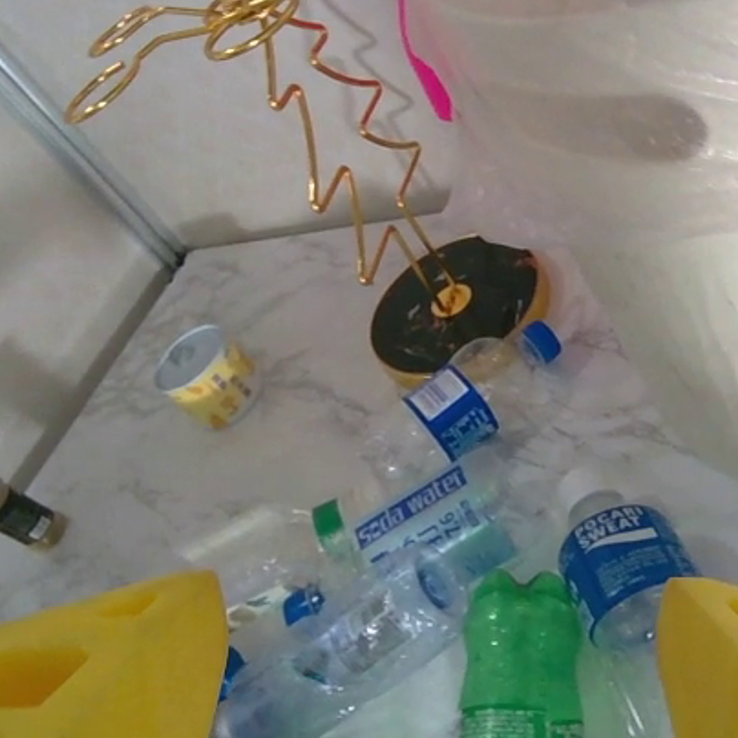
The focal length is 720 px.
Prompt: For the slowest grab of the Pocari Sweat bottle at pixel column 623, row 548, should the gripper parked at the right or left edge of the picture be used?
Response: left

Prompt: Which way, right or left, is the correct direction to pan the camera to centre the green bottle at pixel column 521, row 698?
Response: right

